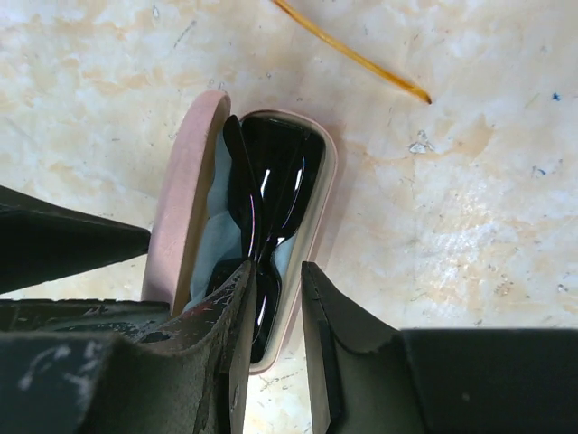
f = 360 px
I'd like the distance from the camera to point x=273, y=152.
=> Looking through the camera, point x=273, y=152 is about 0.177 metres away.
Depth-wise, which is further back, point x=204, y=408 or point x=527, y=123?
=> Looking at point x=204, y=408 and point x=527, y=123, the one further back is point x=527, y=123.
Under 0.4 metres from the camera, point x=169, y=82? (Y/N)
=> Y
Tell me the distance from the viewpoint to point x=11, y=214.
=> From the viewpoint of this photo, point x=11, y=214 is 0.125 metres away.
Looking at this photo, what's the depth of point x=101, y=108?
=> Point x=101, y=108 has a depth from the camera of 0.225 metres.
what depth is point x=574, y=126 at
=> The estimated depth of point x=574, y=126 from the camera is 0.163 metres.
